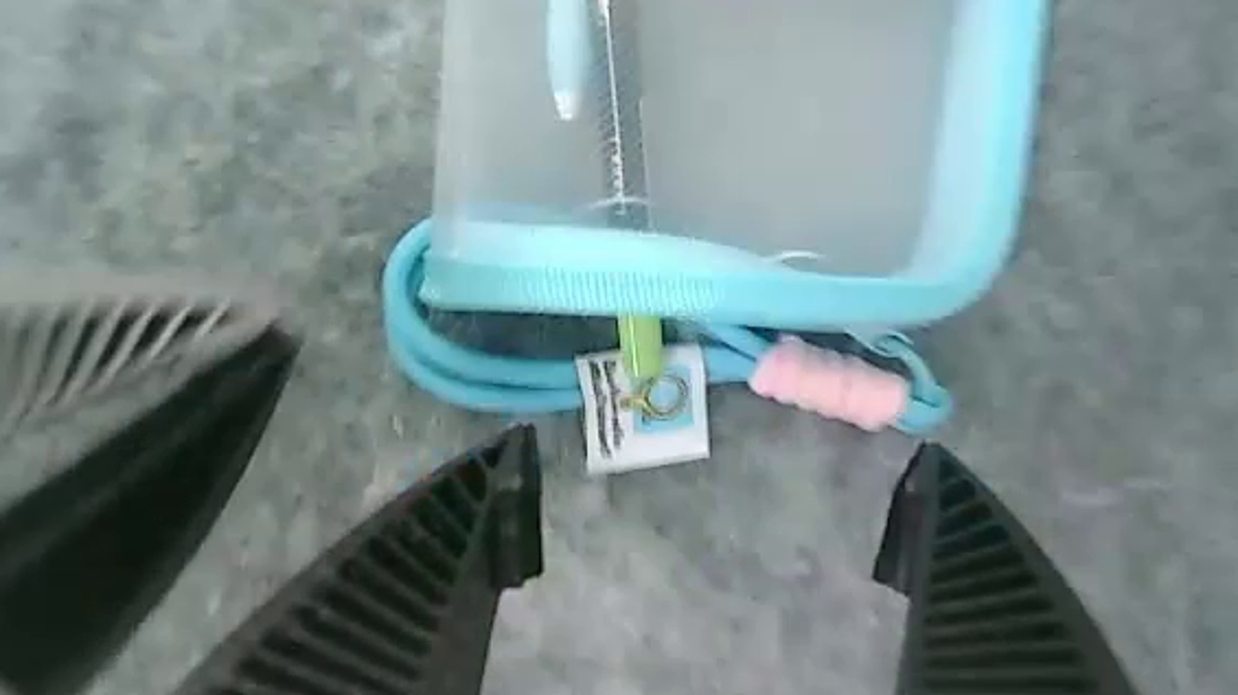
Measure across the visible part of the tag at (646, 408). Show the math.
True size ~ 2.9 cm
Edge pixels: (586, 415), (706, 402)
Size in pixels = sqrt((706 - 586)**2 + (415 - 402)**2) = 121 px
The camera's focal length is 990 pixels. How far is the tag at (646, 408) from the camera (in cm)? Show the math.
Distance from the camera = focal length * true size / size in pixels = 990 * 2.9 / 121 = 23.7 cm
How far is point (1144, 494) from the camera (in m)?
0.25
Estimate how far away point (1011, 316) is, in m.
0.24
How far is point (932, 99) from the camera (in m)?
0.23
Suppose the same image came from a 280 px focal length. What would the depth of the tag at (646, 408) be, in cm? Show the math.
Distance from the camera = focal length * true size / size in pixels = 280 * 2.9 / 121 = 6.7 cm
